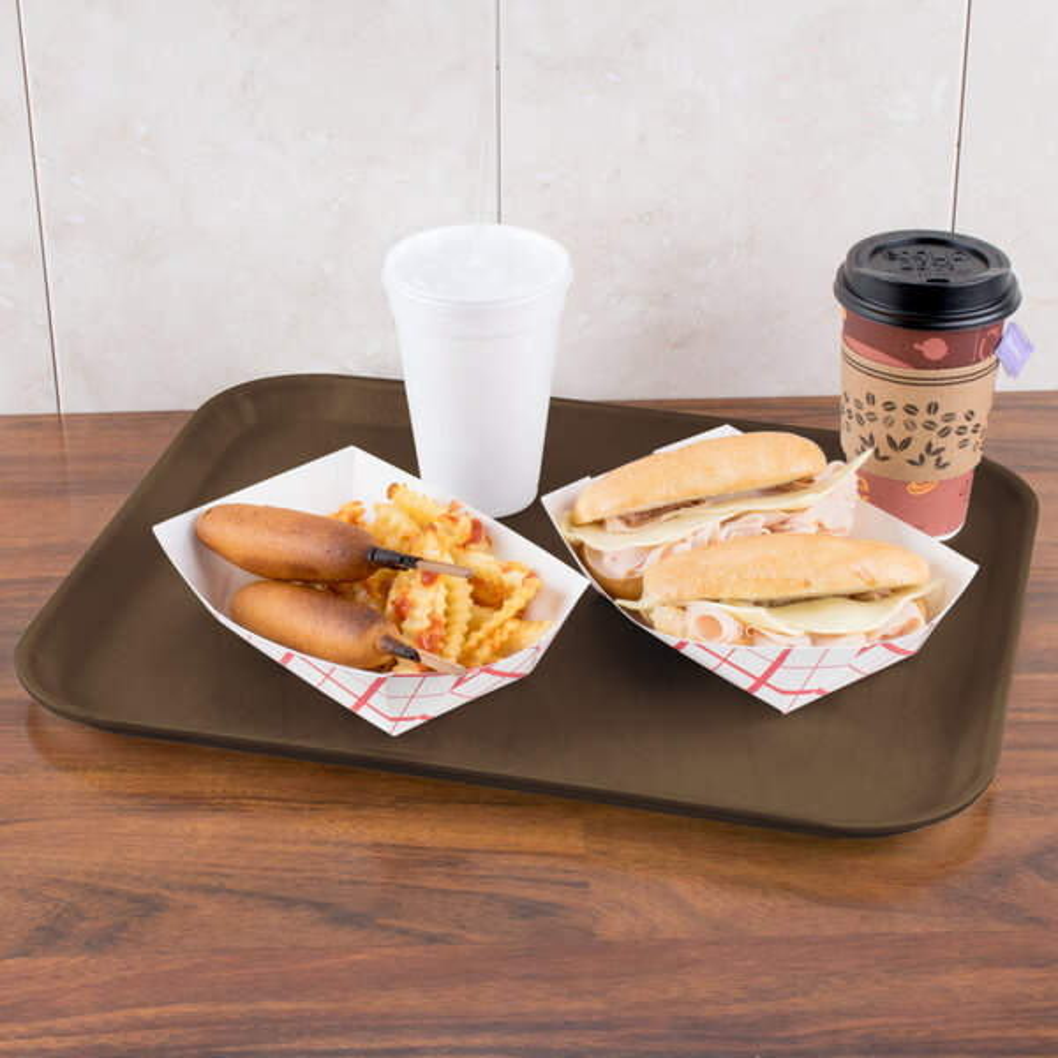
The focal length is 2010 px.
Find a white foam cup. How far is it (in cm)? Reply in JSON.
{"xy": [478, 355], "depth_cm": 98.3}
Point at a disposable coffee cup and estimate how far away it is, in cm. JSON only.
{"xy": [919, 369], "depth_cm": 95.3}
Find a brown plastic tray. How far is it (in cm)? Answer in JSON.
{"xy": [573, 686], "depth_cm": 91.2}
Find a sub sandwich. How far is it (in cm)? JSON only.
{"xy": [787, 591], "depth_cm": 89.7}
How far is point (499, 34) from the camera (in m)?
1.067
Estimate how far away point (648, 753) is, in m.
0.871
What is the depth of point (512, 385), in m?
1.000
